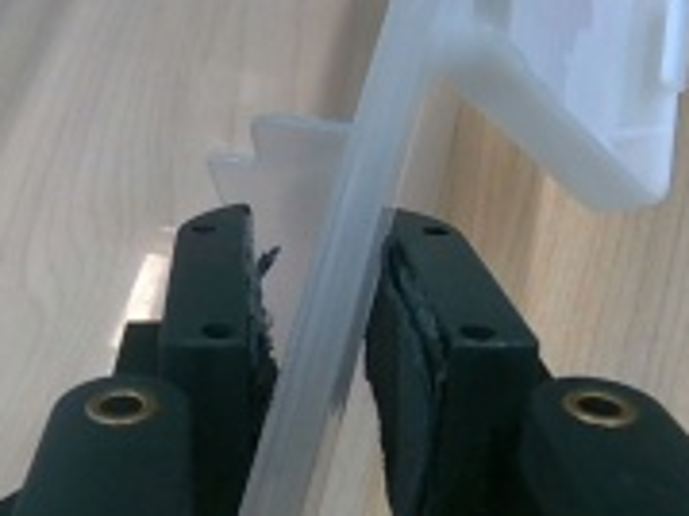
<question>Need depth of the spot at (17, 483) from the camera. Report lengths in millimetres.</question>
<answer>About 176mm from the camera.</answer>
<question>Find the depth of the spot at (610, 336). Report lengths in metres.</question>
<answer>It's roughly 0.183m from the lens.</answer>
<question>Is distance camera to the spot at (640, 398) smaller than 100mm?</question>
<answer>Yes</answer>
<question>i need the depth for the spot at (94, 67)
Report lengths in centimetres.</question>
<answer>23.6cm from the camera.</answer>
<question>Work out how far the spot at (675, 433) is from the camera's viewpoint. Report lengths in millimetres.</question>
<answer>Somewhere near 74mm.</answer>
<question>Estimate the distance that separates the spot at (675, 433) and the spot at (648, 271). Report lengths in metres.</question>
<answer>I'd say 0.123m.</answer>
